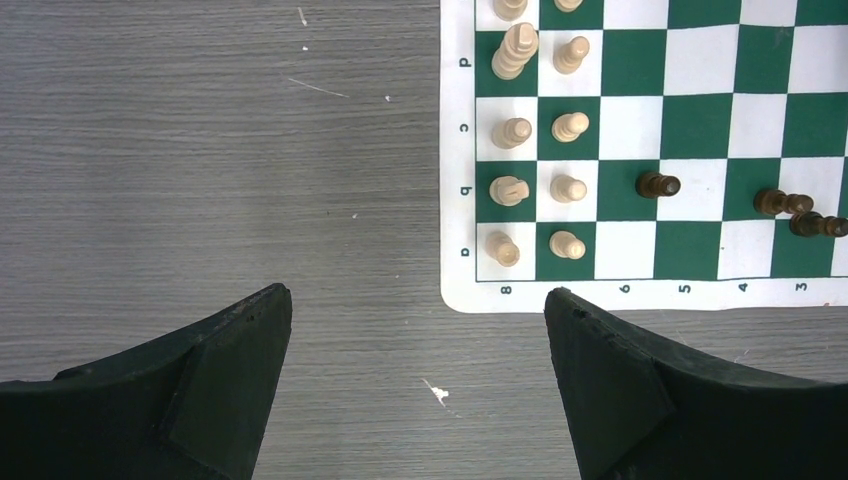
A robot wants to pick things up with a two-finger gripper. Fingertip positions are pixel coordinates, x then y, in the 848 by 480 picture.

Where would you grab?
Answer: [[474, 210], [536, 172]]

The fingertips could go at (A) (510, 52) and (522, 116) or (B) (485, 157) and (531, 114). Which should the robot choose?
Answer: B

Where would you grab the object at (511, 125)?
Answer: [[476, 132], [537, 138]]

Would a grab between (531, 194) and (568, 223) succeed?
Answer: No

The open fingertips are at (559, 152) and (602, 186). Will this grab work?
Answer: No

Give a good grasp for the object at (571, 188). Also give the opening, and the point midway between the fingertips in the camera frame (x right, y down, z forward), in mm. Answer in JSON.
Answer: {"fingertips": [[560, 218], [569, 157]], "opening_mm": 36, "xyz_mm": [84, -32, 255]}

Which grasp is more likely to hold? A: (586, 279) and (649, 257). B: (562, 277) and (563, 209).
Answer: B

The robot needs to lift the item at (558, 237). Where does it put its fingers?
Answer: [[547, 269], [576, 217]]

